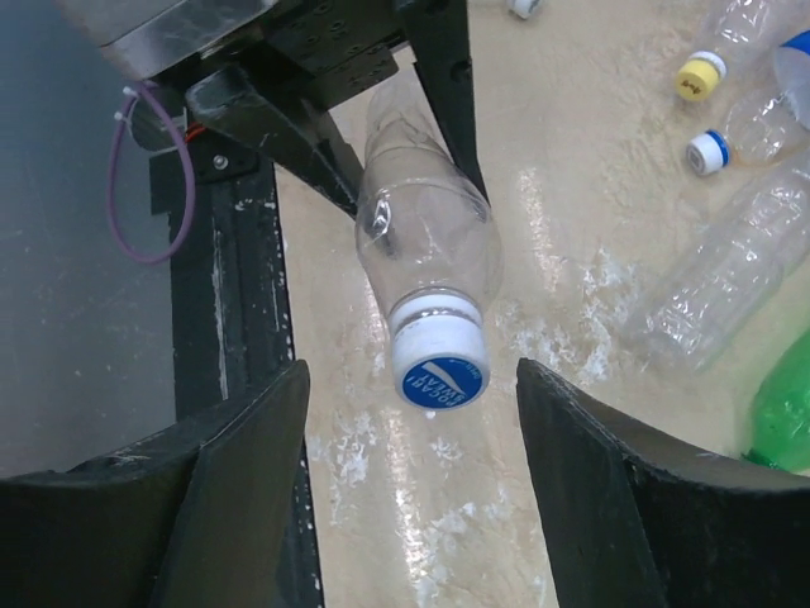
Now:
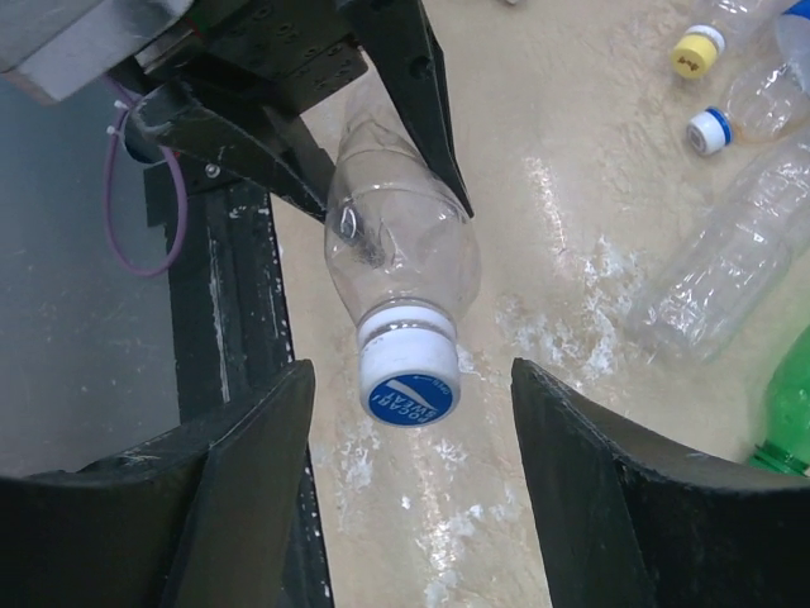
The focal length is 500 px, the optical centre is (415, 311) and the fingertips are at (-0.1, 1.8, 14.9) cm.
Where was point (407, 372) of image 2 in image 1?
[444, 355]
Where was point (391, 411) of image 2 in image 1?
[423, 393]
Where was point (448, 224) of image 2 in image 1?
[476, 221]
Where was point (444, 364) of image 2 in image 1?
[476, 349]
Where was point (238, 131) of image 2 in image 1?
[284, 119]
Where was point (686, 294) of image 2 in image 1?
[683, 305]
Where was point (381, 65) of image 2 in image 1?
[422, 66]
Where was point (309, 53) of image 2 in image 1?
[352, 51]
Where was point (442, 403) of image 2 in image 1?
[471, 388]
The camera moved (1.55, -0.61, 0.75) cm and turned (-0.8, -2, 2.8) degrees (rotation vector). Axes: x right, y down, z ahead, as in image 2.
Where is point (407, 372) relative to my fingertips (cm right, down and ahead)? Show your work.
Same point in image 1: (444, 355)
Lens distortion: small
With the camera's turn undone = (444, 355) rotated by (0.8, 2, -2.8) degrees = (463, 346)
Parallax in x = 463 − 407 = 56 px
Pixels from centre = 463 − 415 = 48 px
Depth = (focal length × move right − pixels from centre × move ahead) / parallax = (500 × 1.55 − 48 × 0.75) / 56 = (775 − 36) / 56 = 739 / 56 = 13.2 cm
Right of the camera = (x − centre x) × depth / focal length = (407 − 415) × 13.2 / 500 = -0.2 cm
Down from the camera = (y − centre y) × depth / focal length = (372 − 311) × 13.2 / 500 = 1.6 cm
Offset = (right, down, depth) − fingertips = (-0.2, 1.6, 13.2) − (-0.1, 1.8, 14.9) = (-0.1, -0.2, -1.7) cm
Is that point where the fingertips would close? maybe
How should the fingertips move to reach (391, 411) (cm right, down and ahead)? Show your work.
Same point in image 1: (423, 393)
Lens distortion: small
With the camera's turn undone = (423, 393) rotated by (0.8, 2, -2.8) degrees = (444, 385)
Parallax in x = 444 − 391 = 53 px
Pixels from centre = 444 − 415 = 29 px
Depth = (focal length × move right − pixels from centre × move ahead) / parallax = (500 × 1.55 − 29 × 0.75) / 53 = (775 − 21.75) / 53 = 753.25 / 53 = 14.2 cm
Right of the camera = (x − centre x) × depth / focal length = (391 − 415) × 14.2 / 500 = -0.7 cm
Down from the camera = (y − centre y) × depth / focal length = (411 − 311) × 14.2 / 500 = 2.8 cm
Offset = (right, down, depth) − fingertips = (-0.7, 2.8, 14.2) − (-0.1, 1.8, 14.9) = (-0.6, 1.0, -0.7) cm
Is that point where the fingertips would close? yes
